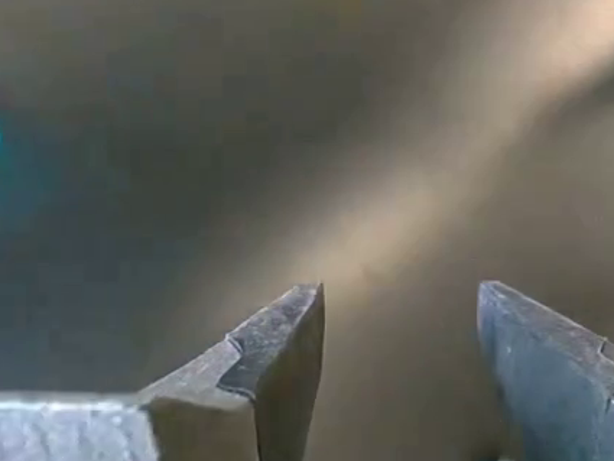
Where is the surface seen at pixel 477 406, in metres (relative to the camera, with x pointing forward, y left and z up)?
(0.300, -0.113, -0.117)

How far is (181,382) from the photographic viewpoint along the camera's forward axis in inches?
2.50

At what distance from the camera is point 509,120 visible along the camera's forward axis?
0.361 metres

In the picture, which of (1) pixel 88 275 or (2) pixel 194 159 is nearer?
(1) pixel 88 275

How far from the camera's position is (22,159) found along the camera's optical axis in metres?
0.254

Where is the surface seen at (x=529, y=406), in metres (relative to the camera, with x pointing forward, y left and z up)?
(0.078, -0.039, -0.031)

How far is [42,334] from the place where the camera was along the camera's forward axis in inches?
9.50

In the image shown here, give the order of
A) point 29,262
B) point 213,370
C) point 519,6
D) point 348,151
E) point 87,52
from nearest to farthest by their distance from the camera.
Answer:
point 213,370 < point 29,262 < point 87,52 < point 348,151 < point 519,6

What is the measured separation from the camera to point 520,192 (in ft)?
1.145

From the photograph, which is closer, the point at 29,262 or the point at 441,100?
the point at 29,262

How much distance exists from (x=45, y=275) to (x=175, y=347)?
7.2cm

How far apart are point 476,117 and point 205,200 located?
0.215 metres

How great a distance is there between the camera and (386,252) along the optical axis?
0.999 feet

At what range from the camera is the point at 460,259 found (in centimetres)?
32.0

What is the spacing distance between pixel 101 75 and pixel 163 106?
0.036 m

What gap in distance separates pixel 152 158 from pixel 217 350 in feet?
0.727

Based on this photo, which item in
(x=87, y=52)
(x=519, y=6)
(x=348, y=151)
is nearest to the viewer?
(x=87, y=52)

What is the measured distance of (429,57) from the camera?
0.349 metres

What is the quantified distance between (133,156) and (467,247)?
0.729 ft

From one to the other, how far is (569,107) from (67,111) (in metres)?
0.383

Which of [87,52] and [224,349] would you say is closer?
[224,349]

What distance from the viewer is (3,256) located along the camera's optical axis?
0.243 m

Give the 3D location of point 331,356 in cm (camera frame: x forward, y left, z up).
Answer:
(28.0, -1.5, -7.5)
